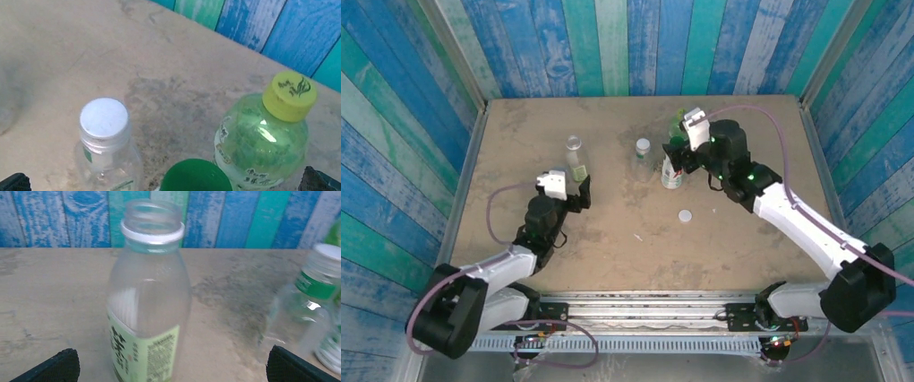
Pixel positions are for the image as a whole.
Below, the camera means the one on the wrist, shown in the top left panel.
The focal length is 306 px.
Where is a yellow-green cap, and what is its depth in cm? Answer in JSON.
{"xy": [290, 95], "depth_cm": 18.9}
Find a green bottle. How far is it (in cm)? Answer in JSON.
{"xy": [255, 160], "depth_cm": 21.4}
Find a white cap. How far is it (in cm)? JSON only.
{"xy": [105, 119], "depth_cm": 23.2}
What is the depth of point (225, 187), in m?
0.17
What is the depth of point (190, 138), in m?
0.41
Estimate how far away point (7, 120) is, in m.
0.39
